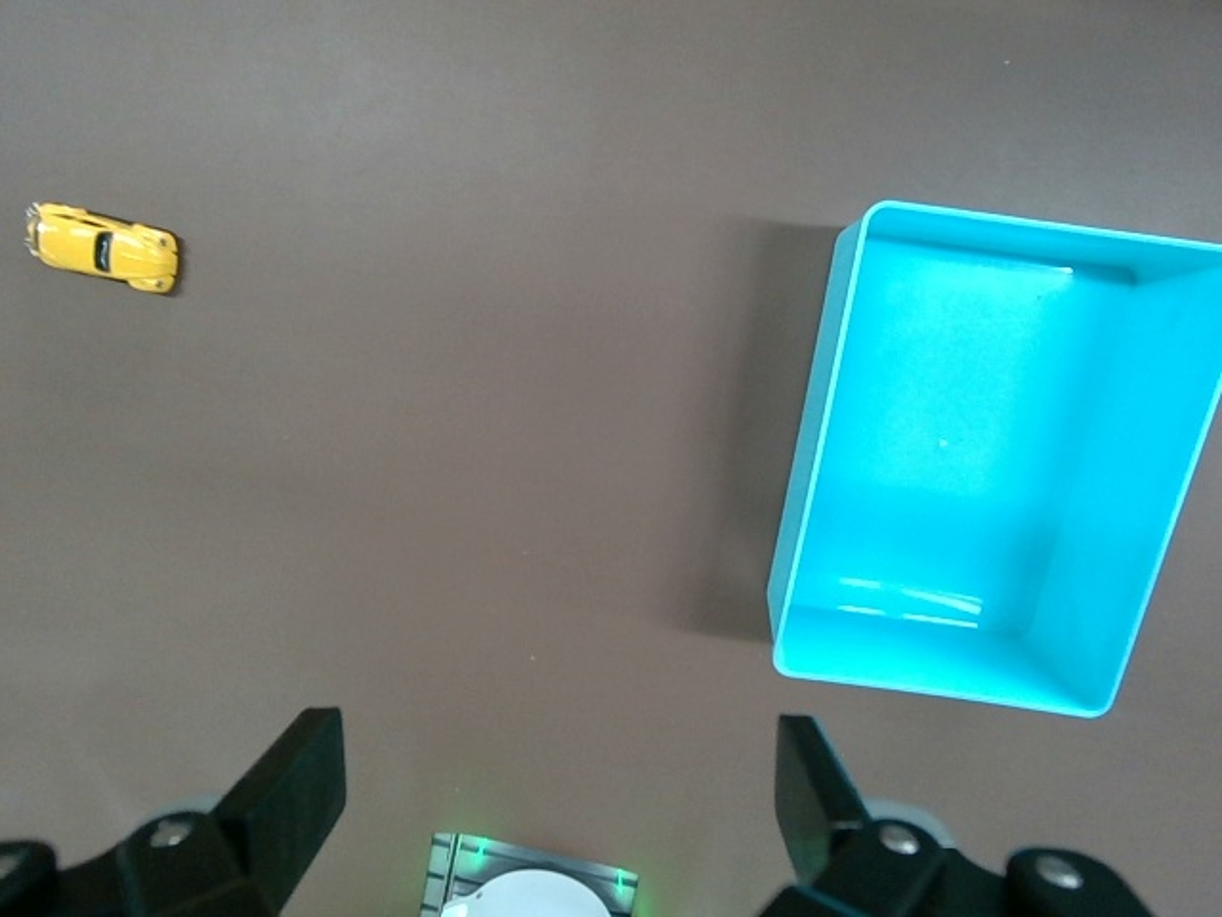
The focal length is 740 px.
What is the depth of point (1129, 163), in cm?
51.1
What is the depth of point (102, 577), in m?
0.636
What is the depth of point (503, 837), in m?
0.683
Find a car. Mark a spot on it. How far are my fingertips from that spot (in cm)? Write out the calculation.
Where the fingertips would meet: at (566, 730), depth ≈ 16.4 cm
Car: at (79, 239), depth ≈ 52.8 cm
Ahead = object depth − fingertip depth = 52.8 − 16.4 = 36.4 cm
Right of the fingertips ≈ -37.7 cm
Down from the fingertips ≈ -22.0 cm
Total distance = √(ahead² + right² + down²) = √(36.4² + (-37.7)² + (-22.0)²) = 56.8 cm
